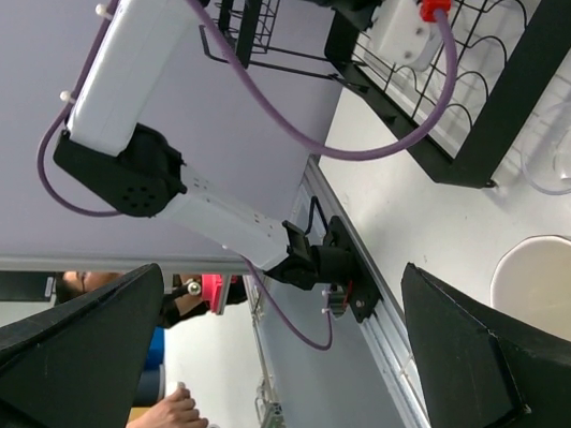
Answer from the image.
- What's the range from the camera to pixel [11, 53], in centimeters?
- 67.5 cm, roughly.
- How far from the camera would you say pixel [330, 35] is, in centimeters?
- The depth is 66.8 cm.
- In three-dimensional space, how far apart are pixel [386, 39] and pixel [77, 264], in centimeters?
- ~81.0 cm
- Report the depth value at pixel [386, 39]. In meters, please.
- Close to 0.347 m.
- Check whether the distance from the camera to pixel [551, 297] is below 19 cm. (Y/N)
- N.
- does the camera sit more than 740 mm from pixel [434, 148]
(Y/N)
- N.
